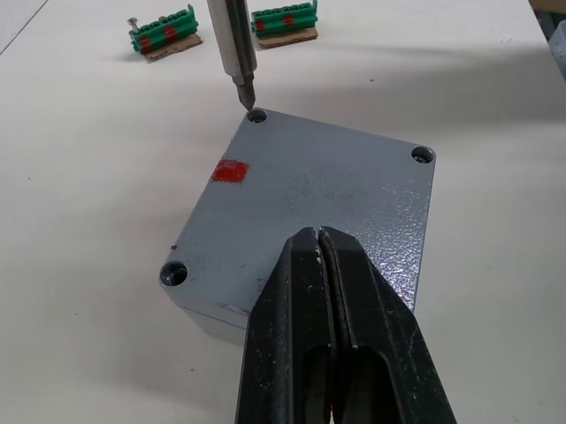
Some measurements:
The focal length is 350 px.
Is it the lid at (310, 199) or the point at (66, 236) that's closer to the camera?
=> In this photo, of the lid at (310, 199) and the point at (66, 236), the one closer to the camera is the lid at (310, 199).
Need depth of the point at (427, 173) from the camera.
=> The point at (427, 173) lies at roughly 11.9 centimetres from the camera.
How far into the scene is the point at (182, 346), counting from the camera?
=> The camera is separated from the point at (182, 346) by 14.0 centimetres.
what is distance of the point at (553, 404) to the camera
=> The camera is separated from the point at (553, 404) by 12.9 centimetres.
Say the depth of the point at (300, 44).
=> Looking through the camera, the point at (300, 44) is about 25.3 centimetres away.
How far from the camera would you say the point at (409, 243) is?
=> Measured from the camera, the point at (409, 243) is 10.0 centimetres away.
